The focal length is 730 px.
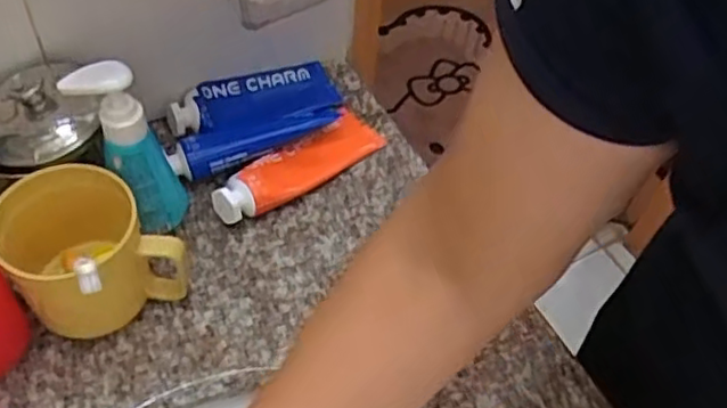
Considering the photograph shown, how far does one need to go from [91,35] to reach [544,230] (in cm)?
38.3

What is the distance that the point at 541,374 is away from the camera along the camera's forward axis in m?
0.496

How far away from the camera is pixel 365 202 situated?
575 mm

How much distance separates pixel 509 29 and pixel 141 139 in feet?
0.946

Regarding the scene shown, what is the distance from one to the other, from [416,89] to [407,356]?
146.8 centimetres

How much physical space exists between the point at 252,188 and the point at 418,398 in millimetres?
216

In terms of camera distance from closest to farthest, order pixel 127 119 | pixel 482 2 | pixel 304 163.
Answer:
1. pixel 127 119
2. pixel 304 163
3. pixel 482 2

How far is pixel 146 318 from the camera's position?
0.500 m

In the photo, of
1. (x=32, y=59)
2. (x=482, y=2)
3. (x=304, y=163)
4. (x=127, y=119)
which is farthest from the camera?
(x=482, y=2)

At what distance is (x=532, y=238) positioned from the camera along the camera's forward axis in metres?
0.324

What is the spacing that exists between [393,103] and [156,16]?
1246 millimetres

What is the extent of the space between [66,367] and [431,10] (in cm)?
162.5

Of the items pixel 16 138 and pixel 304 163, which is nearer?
pixel 16 138

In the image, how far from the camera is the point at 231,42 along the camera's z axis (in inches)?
23.98

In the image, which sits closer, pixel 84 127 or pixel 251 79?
pixel 84 127

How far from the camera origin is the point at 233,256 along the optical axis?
535 mm

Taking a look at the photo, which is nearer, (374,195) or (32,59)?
(32,59)

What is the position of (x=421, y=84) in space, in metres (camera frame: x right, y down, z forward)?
(0.143, -0.295, 1.803)

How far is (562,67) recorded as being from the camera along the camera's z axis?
0.838 feet

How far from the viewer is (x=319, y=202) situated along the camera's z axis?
22.50 inches

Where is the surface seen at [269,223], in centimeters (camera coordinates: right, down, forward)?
(-7.2, 1.5, 55.5)

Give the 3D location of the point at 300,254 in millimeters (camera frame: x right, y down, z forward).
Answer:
(-47, 38, 541)

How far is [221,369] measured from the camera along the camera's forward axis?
48.4cm
